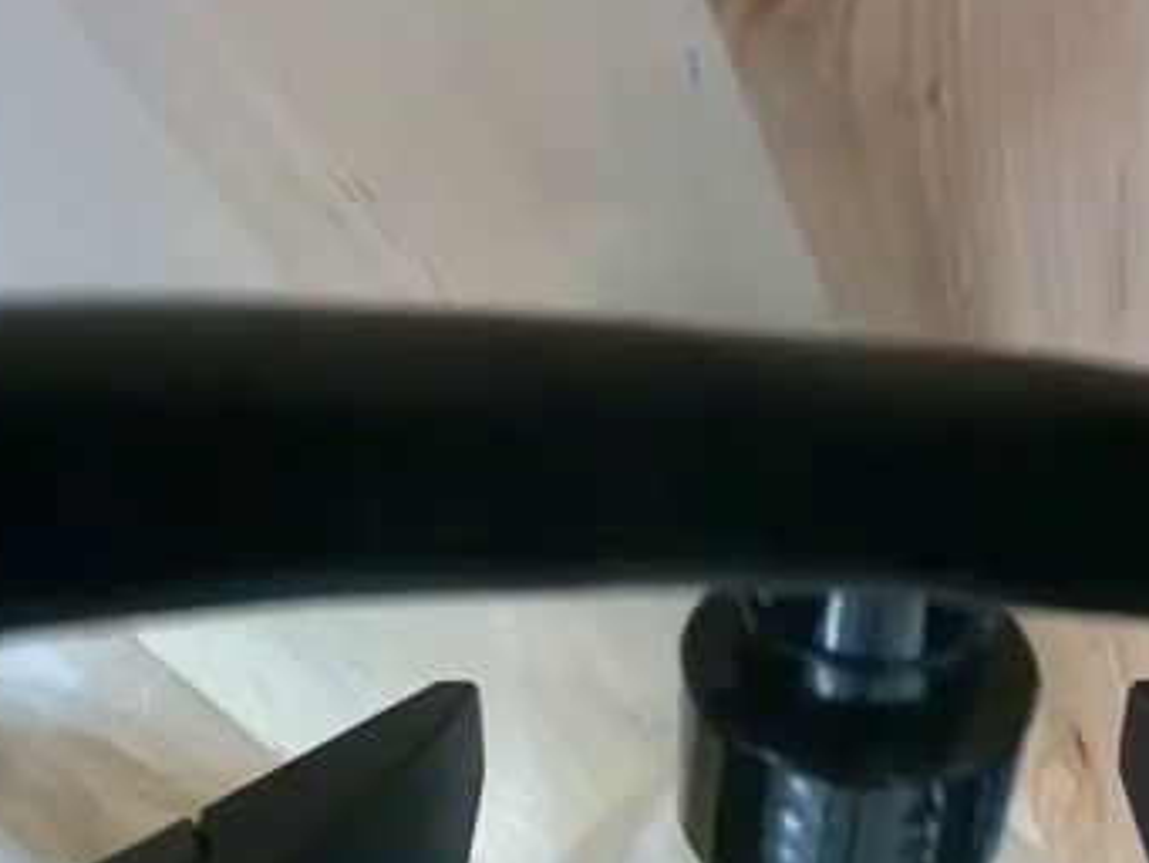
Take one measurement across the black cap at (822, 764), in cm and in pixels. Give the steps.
Real size ≈ 2.7 cm
Edges: (685, 760), (1011, 771)
Apparent size = sqrt((1011 - 685)^2 + (771 - 760)^2) = 326 px
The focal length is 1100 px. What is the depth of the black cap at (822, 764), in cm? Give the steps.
Depth = focal length * real size / apparent size = 1100 * 2.7 / 326 = 9.1 cm
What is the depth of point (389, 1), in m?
0.083
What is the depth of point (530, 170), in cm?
9.3
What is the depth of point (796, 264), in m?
0.103
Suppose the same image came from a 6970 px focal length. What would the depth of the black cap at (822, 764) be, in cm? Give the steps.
Depth = focal length * real size / apparent size = 6970 * 2.7 / 326 = 57.7 cm
